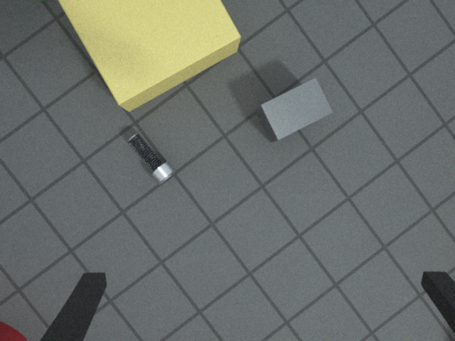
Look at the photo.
**Question:** Do we move right or left to line up with the box at pixel (151, 42)?
(a) right
(b) left
**Answer:** b

**Question:** In the image, to point at the box at pixel (151, 42), up or down for the end effector?
(a) up
(b) down
**Answer:** a

**Question:** Tell me the up/down offset of the block at pixel (293, 110) relative to the end effector's line of sight in the wrist image. I need it in inches.
**Answer:** up: 0.6 in

